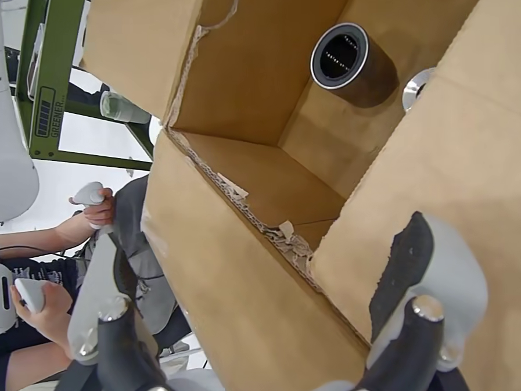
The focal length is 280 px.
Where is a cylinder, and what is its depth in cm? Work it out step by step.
Position in the image: (346, 47)
Edges: (330, 91), (377, 44)
Apparent size = √((377 − 330)² + (91 − 44)²) = 66 px
True size ≈ 5.0 cm
Distance = focal length × true size / apparent size = 280 × 5.0 / 66 = 21.2 cm
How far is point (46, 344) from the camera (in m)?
0.638
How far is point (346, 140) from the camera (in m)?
0.292
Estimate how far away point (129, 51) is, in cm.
23.9
